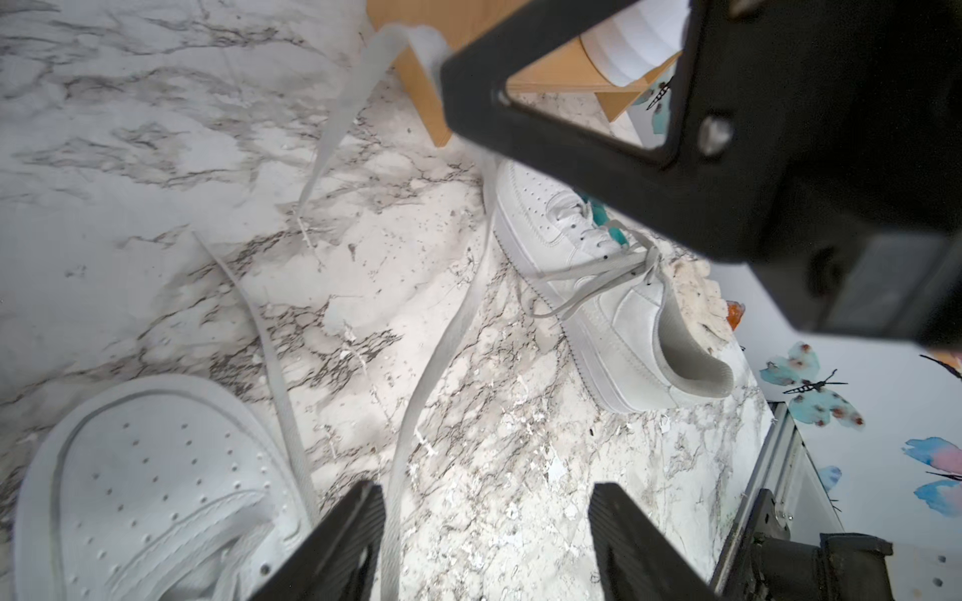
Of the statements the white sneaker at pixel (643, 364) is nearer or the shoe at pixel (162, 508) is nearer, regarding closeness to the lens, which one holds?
The shoe is nearer
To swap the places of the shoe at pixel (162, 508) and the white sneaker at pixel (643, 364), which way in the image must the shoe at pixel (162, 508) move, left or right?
Right
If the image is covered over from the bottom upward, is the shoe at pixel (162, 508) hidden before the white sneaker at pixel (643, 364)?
Yes
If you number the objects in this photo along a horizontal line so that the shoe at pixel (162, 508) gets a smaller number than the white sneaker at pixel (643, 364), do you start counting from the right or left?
Left
